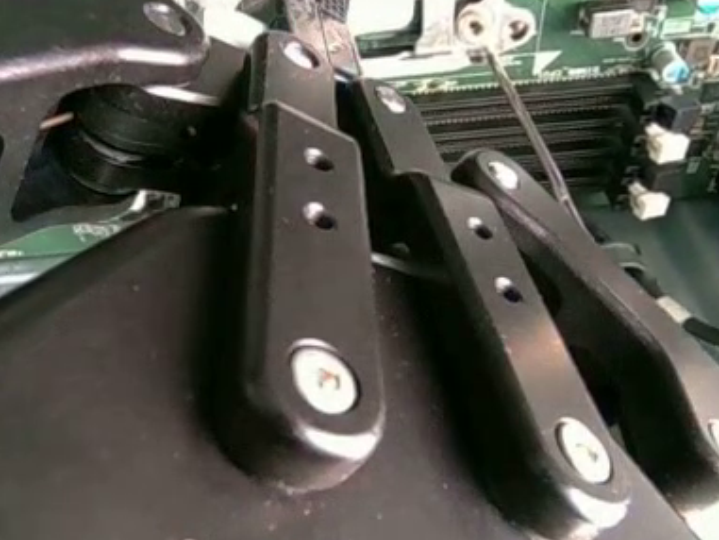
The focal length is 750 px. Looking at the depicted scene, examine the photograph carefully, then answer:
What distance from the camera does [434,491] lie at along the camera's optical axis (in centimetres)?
7.7

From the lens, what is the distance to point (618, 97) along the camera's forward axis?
20.9 centimetres

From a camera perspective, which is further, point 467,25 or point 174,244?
point 467,25

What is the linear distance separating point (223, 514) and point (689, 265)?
193mm

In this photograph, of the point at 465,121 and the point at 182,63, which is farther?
the point at 465,121

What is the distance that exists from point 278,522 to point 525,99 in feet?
0.542

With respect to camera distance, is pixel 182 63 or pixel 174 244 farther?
pixel 182 63

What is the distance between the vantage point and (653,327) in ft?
0.378

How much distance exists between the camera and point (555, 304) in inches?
4.81

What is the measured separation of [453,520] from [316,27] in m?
0.105

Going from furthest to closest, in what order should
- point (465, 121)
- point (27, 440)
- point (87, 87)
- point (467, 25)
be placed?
point (465, 121) > point (467, 25) > point (87, 87) > point (27, 440)

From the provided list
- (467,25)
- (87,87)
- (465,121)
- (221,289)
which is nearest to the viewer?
(221,289)

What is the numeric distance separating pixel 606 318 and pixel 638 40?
0.112m

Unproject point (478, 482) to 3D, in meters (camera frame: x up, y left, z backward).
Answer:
(-0.023, -0.013, -0.081)

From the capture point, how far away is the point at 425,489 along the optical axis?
0.252 feet

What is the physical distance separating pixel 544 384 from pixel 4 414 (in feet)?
0.185

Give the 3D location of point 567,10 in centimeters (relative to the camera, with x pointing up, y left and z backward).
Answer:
(6.4, -5.1, -19.2)

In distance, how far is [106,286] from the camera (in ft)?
0.256

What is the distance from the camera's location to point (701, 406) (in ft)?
0.341

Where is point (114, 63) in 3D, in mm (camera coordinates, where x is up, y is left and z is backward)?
(30, 36, -108)

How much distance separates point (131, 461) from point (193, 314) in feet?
0.069

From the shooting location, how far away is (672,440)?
0.102 m

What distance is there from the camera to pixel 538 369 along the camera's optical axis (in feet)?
0.287
